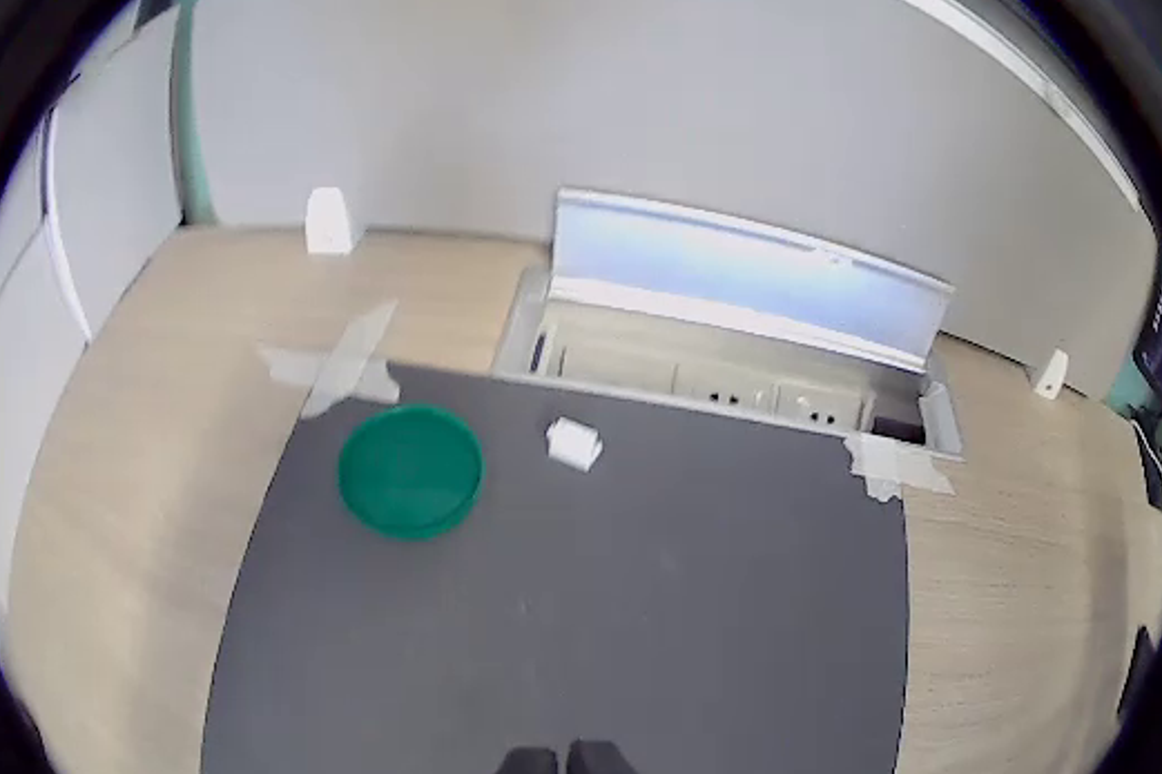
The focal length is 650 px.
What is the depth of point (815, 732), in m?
0.27
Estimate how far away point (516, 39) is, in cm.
31.3
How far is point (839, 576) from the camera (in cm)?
32.8
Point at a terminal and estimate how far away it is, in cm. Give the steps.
Position in the image: (574, 447)
Endpoints: (547, 434), (600, 454)
Size in the image = √((600 - 547)² + (454 - 434)²) = 57 px
Actual size ≈ 3.1 cm
Distance from the camera = focal length · actual size / size in the image = 650 · 3.1 / 57 = 35.4 cm
